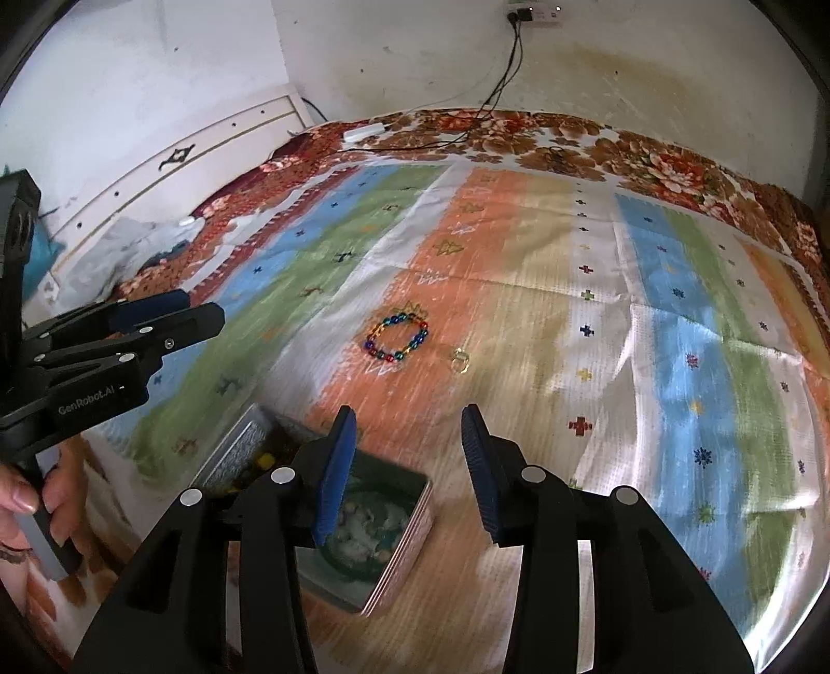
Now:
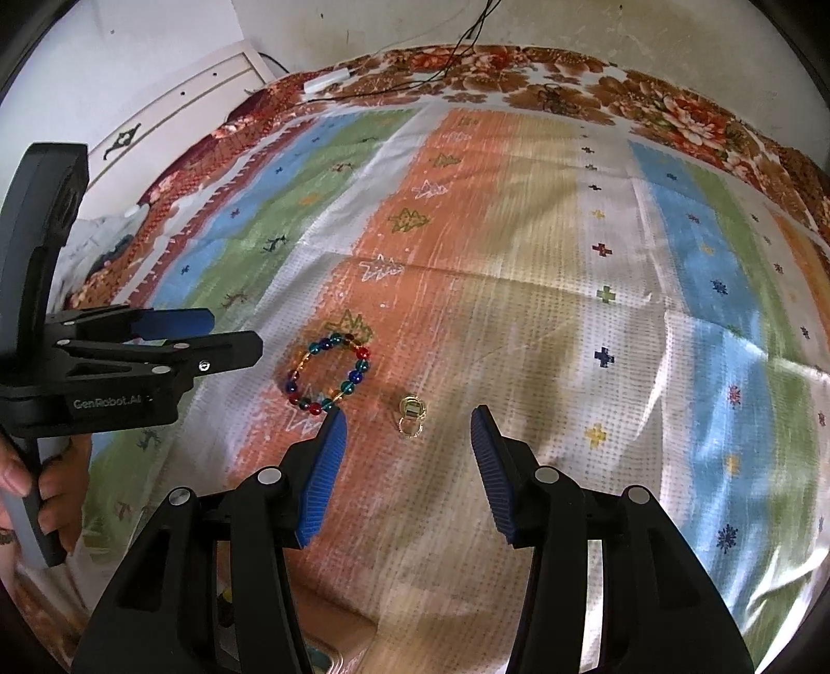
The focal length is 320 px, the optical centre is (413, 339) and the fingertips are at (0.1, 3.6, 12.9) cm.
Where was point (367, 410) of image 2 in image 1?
[428, 358]
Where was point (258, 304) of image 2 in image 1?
[334, 295]
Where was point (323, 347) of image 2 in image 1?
[393, 322]
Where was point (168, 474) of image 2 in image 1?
[250, 409]
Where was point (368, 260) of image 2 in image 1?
[421, 271]
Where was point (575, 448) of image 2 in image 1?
[571, 382]
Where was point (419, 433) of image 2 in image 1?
[465, 370]
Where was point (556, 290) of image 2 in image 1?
[553, 292]
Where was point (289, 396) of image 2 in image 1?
[368, 350]
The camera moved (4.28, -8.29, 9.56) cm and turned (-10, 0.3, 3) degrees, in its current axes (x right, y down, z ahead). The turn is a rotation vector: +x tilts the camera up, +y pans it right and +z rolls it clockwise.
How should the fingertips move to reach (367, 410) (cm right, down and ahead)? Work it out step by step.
Same point in image 1: (428, 358)
Lens distortion: small
With the camera's turn undone = (428, 358) rotated by (10, -0.3, -3) degrees = (426, 301)
Parallax in y = 301 - 410 = -109 px
Pixels from centre = 301 - 339 = -38 px
Depth = (focal length * move down - pixels from centre * move ahead) / parallax = (320 * (-8.29) - (-38) * 9.56) / (-109) = (-2652.8 - (-363.28)) / (-109) = -2289.52 / (-109) = 21.0 cm
Right of the camera = (x - centre x) * depth / focal length = (367 - 413) * 21.0 / 320 = -3.0 cm
Down from the camera = (y - centre y) * depth / focal length = (410 - 339) * 21.0 / 320 = 4.7 cm
Offset = (right, down, depth) - fingertips = (-3.0, 4.7, 21.0) - (0.1, 3.6, 12.9) = (-3.1, 1.1, 8.1) cm
If I closed now, would that point be between the fingertips? no
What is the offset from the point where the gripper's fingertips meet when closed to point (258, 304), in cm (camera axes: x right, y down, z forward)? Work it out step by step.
Same point in image 1: (334, 295)
Lens distortion: too large to triangulate
Estimated depth ~ 27.3 cm
Right of the camera ~ -14.5 cm
Down from the camera ~ -3.4 cm
Offset = (right, down, depth) - fingertips = (-14.5, -3.4, 27.3) - (0.1, 3.6, 12.9) = (-14.6, -7.0, 14.4) cm
If I closed now, would that point be between the fingertips? no
